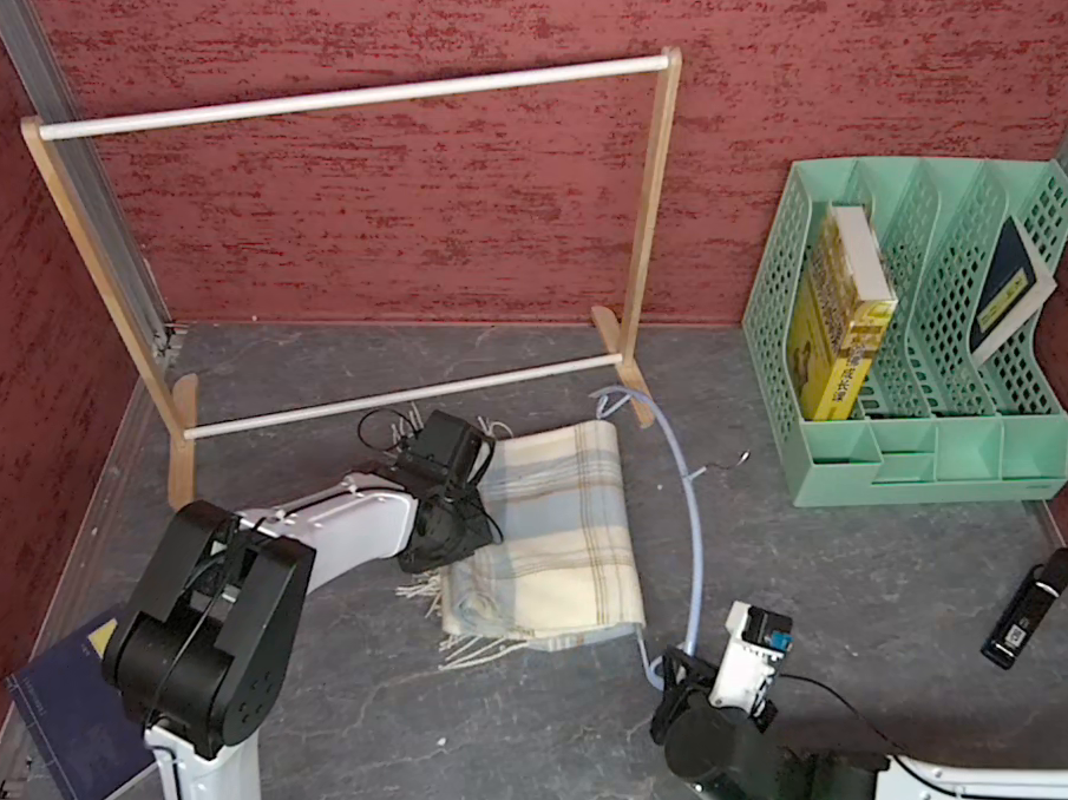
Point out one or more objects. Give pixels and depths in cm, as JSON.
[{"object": "wooden clothes rack", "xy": [188, 434], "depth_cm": 108.7}]
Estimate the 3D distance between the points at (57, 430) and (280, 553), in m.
0.657
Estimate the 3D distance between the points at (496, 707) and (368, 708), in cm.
13.2
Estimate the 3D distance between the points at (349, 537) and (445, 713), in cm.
34.2
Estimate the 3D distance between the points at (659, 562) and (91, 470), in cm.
73.7
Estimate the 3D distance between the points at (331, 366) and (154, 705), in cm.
72.2
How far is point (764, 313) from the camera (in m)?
1.159
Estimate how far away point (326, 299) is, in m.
1.237
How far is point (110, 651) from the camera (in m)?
0.516
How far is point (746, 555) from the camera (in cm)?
100.8
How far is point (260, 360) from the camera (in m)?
1.202
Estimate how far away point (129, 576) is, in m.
0.982
